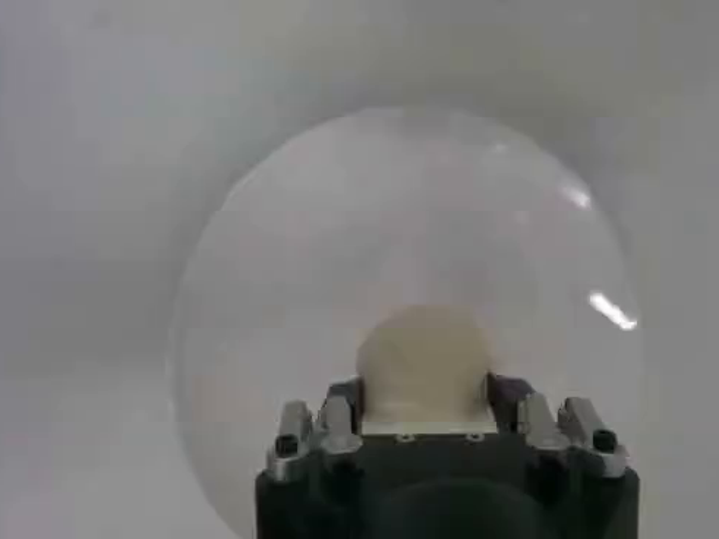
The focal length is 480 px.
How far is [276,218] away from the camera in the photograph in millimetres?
290

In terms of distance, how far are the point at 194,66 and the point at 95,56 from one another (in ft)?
0.17

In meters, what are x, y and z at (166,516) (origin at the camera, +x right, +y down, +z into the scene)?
(-0.112, 0.143, 0.285)

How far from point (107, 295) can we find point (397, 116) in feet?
0.65

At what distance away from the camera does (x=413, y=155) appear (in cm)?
29.8

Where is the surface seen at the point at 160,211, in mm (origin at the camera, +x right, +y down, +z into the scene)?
(-114, -33, 289)

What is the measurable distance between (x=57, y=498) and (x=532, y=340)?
0.30 metres

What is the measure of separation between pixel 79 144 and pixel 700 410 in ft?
1.53

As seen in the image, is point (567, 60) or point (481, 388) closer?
point (481, 388)

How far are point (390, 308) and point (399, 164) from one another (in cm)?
9.0

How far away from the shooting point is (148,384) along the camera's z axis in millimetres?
286

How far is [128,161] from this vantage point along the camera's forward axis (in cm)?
28.7

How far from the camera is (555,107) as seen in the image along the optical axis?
0.33 metres

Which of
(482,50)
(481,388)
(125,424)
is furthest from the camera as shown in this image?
(482,50)

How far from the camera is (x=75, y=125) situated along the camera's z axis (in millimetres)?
283

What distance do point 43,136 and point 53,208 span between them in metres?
0.04

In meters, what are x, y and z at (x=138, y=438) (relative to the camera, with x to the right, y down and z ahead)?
(-0.126, 0.097, 0.284)

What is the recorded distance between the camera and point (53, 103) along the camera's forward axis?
282 mm

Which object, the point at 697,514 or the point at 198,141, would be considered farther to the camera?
the point at 697,514

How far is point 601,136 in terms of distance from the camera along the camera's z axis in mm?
336

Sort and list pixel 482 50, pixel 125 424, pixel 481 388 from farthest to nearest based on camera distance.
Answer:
pixel 482 50, pixel 125 424, pixel 481 388

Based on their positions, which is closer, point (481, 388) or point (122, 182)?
point (481, 388)

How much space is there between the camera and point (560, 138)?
330mm
